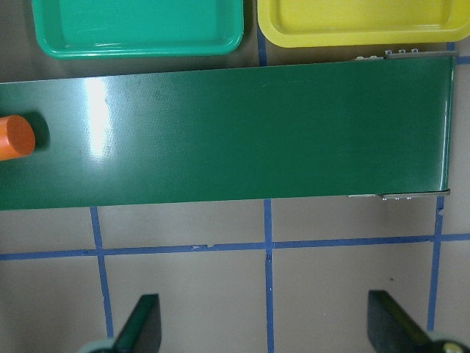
* **L/R of the orange cylinder at (17, 135) w.r.t. gripper:** left
* **axial distance tip to the orange cylinder at (17, 135) (millimetres):** 217
* **Camera frame vertical offset sign from the tool axis for the orange cylinder at (17, 135):** up
